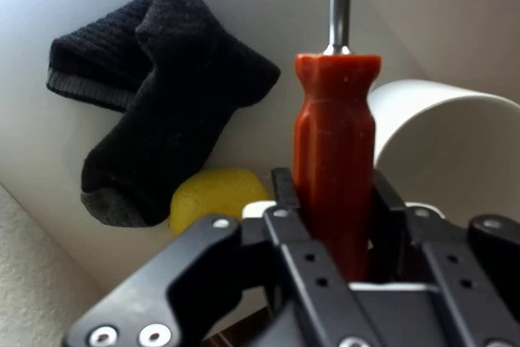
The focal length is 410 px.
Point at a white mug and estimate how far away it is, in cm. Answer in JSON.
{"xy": [467, 157], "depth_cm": 28.2}
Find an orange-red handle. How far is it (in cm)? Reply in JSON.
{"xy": [337, 130], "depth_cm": 13.8}
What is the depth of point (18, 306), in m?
0.289
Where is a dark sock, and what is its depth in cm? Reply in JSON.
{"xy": [177, 74], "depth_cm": 25.2}
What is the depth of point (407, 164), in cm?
30.8
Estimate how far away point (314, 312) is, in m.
0.077
